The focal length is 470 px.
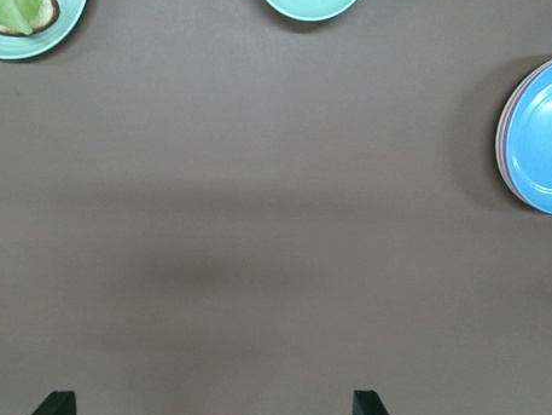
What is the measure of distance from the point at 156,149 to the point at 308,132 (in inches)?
7.53

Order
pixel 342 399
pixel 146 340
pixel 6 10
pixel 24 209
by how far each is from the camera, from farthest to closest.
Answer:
pixel 342 399 > pixel 146 340 > pixel 24 209 > pixel 6 10

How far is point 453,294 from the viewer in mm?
663

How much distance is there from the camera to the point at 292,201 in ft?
2.003

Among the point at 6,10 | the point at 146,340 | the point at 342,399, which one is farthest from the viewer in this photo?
the point at 342,399

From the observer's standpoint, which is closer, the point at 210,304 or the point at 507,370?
the point at 210,304

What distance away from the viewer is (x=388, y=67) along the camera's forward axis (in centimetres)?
58.5

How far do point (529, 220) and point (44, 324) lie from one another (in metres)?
0.676

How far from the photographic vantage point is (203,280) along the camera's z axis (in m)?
0.624

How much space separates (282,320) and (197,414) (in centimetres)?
19.4

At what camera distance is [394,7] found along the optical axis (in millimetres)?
570

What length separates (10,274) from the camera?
0.598 meters

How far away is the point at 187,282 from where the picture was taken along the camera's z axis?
2.043 feet

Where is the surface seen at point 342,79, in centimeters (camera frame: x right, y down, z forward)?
(8.0, -15.6, 58.3)

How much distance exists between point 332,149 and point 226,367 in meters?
0.337

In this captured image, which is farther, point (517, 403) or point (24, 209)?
point (517, 403)

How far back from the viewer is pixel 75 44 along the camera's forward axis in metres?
0.544

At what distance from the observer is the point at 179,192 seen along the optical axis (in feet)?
1.950

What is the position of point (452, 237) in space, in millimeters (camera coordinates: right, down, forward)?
(236, 41, 644)

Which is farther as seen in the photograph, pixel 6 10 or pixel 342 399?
pixel 342 399

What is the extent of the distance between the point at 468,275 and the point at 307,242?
23.0cm

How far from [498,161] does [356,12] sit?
0.251m

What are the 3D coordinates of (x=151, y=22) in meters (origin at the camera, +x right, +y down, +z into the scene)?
(-0.147, -0.217, 0.547)
